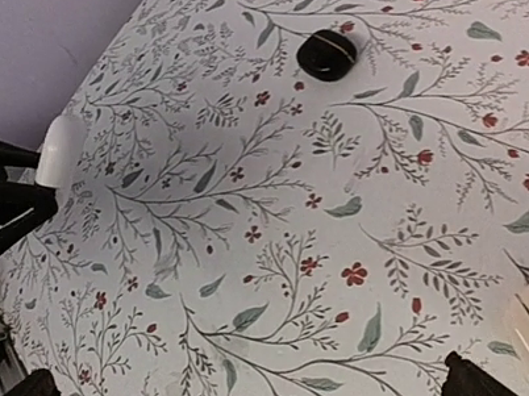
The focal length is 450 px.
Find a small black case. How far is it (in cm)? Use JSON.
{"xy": [328, 54], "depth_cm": 36.3}
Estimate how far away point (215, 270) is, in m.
0.35
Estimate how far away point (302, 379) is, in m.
0.27
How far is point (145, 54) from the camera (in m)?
0.60
